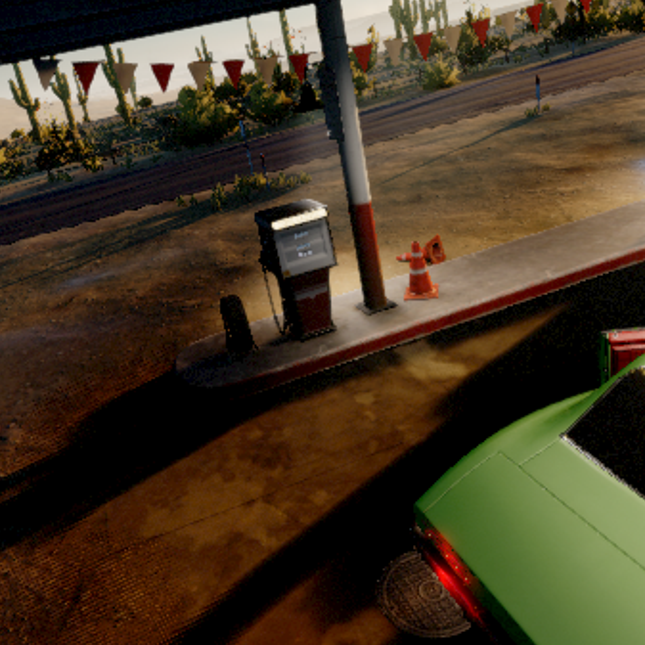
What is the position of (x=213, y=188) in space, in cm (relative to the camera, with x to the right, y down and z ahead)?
(-289, -352, 1558)

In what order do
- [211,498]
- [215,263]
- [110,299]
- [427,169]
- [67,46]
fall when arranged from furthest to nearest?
[427,169]
[215,263]
[110,299]
[67,46]
[211,498]

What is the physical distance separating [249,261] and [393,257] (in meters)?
2.54

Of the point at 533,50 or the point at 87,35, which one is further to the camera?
the point at 533,50

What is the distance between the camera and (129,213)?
639 inches

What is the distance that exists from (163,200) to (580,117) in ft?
37.5

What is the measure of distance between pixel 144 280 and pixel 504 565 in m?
9.15

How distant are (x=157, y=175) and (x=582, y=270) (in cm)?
1713

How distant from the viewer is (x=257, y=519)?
495 centimetres

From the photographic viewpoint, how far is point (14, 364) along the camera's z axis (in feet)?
28.1

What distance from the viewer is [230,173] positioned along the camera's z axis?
61.0 ft

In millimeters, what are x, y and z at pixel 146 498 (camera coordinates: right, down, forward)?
(-1570, 1536, 5400)

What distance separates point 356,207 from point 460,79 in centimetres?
2728

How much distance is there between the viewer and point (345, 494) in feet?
16.6

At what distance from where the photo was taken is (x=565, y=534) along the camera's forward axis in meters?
3.05

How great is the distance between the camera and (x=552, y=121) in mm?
16724

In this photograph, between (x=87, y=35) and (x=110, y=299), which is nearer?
(x=87, y=35)

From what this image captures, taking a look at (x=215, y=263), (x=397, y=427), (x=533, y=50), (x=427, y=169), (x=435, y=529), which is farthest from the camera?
(x=533, y=50)

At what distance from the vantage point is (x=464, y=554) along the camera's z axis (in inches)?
126

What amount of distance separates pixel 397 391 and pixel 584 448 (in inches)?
118

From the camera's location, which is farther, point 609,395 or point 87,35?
point 87,35

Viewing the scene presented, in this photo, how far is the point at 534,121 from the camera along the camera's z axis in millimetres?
17093

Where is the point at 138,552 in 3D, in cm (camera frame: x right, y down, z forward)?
(-149, 182, 492)
